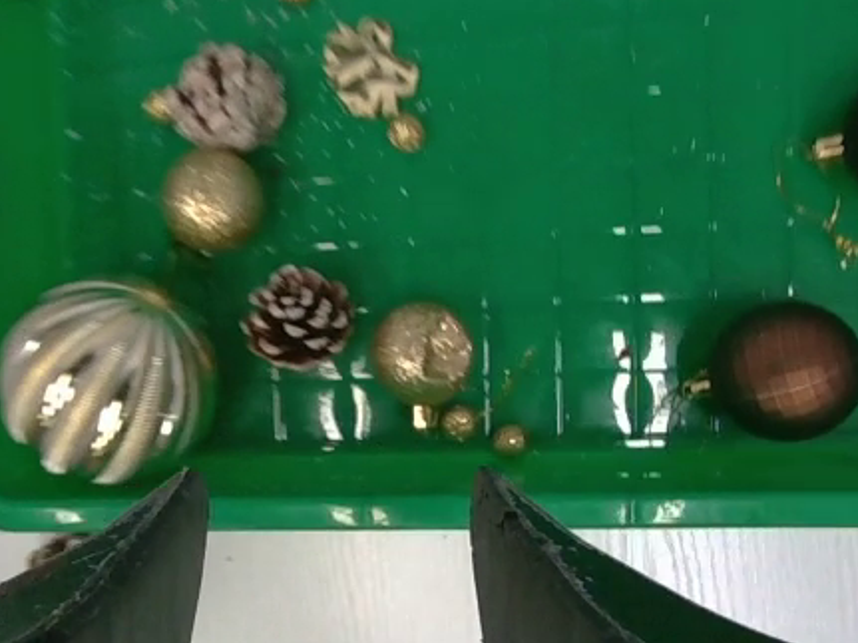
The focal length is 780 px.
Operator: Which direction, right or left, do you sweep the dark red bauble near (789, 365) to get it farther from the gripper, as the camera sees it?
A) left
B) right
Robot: B
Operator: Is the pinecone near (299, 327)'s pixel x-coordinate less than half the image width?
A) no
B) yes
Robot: B
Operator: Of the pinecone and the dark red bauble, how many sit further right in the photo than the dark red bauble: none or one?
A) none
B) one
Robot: A
